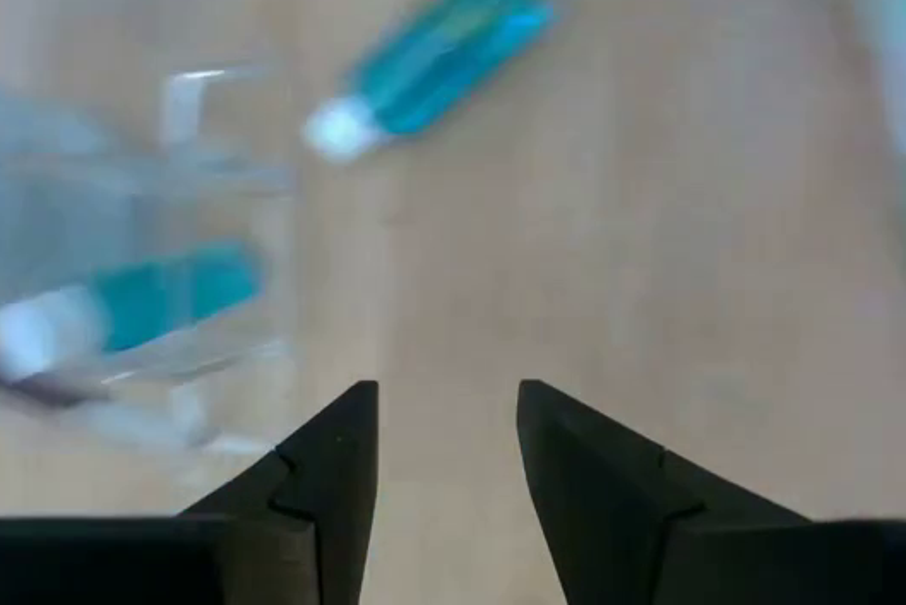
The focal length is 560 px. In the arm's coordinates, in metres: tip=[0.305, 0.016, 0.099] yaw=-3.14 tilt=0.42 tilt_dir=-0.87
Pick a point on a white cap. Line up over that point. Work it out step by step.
White cap: at (341, 132)
Spot straight below the gripper: (499, 343)
Gap right in the picture ≈ -0.055 m
Gap up in the picture ≈ 0.078 m
Picture right, in the arm's axes = (cos(yaw), sin(yaw)) = (cos(-3.14), sin(-3.14)) = (-1.000, -0.002)
Picture up, in the arm's axes = (-sin(yaw), cos(yaw)) = (0.002, -1.000)
Move = gap right × picture right + gap up × picture up = -0.055 × (-1.000, -0.002) + 0.078 × (0.002, -1.000) = (0.055, -0.078) m
Goal = tip + move = (0.305, 0.016) + (0.055, -0.078) = (0.360, -0.062) m
Length of the move = √(0.055² + (-0.078)²) = 0.095 m
Lined up before moving (within 0.02 m)? 0.095 ≥ 0.02, so no
